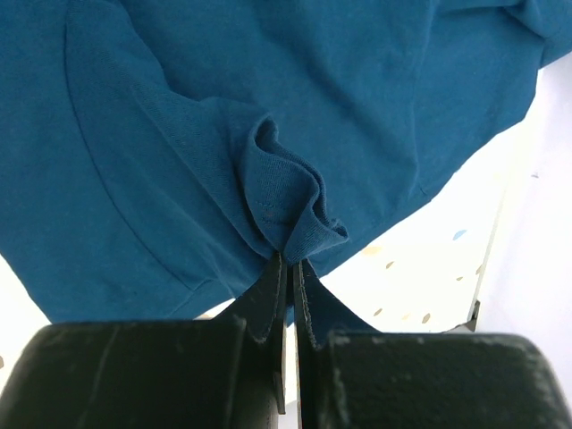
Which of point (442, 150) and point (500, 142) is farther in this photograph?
point (500, 142)

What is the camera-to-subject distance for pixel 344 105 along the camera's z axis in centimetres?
25.1

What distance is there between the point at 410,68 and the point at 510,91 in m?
0.113

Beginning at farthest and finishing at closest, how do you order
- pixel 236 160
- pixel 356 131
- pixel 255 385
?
pixel 356 131 → pixel 236 160 → pixel 255 385

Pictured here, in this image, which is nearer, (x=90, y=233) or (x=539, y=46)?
(x=90, y=233)

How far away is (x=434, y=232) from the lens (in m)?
0.366

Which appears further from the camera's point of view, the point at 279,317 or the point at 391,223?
the point at 391,223

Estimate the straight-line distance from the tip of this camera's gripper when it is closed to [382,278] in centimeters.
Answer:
24.1

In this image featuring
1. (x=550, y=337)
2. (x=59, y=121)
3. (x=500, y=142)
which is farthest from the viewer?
(x=550, y=337)

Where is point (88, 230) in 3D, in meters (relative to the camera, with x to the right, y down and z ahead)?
(-0.123, 0.006, 0.211)

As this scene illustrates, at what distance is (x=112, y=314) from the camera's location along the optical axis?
9.36 inches

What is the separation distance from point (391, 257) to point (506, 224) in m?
0.166

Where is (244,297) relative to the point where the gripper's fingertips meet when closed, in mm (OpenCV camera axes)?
(-12, 3, -52)

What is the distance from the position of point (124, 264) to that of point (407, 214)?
0.778ft

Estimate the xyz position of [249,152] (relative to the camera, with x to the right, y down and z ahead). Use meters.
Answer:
(-0.018, -0.028, 0.146)

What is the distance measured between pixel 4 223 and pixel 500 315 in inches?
21.43

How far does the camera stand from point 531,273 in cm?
41.6

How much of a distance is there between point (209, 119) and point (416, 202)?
0.699 feet

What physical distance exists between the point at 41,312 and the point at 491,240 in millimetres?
447

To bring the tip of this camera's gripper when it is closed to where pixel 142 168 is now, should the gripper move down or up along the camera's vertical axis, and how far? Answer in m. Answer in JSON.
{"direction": "up", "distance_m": 0.047}

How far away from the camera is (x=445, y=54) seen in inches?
10.34

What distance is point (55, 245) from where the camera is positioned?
8.16 inches

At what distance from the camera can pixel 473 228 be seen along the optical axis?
38.9 centimetres

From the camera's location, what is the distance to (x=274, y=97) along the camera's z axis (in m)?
0.231

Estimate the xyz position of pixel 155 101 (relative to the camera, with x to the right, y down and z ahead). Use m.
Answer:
(-0.069, -0.060, 0.176)

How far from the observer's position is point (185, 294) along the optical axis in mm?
245

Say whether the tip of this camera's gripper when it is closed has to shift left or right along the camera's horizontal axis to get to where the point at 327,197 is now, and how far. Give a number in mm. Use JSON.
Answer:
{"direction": "right", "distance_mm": 29}
